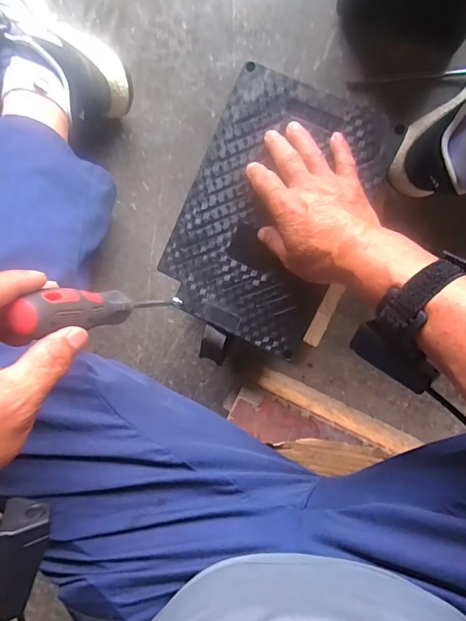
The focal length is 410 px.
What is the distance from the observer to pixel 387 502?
34.1 centimetres

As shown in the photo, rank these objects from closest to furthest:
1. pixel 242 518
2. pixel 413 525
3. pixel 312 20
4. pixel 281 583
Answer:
1. pixel 281 583
2. pixel 413 525
3. pixel 242 518
4. pixel 312 20

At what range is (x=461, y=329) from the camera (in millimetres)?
266

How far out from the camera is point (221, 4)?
1.833 ft

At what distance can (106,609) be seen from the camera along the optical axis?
1.134 ft

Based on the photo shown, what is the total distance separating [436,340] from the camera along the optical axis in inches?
10.94

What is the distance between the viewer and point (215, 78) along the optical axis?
57.2 centimetres

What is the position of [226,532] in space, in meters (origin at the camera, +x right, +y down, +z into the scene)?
(-0.006, 0.190, 0.352)

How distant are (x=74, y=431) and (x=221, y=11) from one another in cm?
56.3

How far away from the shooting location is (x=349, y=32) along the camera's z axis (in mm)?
531

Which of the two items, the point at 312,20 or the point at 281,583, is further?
the point at 312,20

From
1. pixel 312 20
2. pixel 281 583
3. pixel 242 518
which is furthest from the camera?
pixel 312 20

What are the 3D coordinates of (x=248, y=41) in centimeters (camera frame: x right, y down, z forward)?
(2.0, -36.4, 55.8)

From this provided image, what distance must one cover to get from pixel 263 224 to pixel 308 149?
8.4 cm

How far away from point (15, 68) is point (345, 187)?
0.41m

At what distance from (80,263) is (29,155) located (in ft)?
0.43

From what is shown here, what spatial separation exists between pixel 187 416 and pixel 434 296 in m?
0.25

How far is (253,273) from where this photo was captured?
43.8 centimetres

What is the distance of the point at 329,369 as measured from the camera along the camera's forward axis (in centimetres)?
58.8

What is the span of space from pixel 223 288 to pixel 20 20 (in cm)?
41.4

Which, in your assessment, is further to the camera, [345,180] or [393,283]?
[345,180]

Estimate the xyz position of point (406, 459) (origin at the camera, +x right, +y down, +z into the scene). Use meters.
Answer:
(0.166, 0.144, 0.395)

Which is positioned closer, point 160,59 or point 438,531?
point 438,531
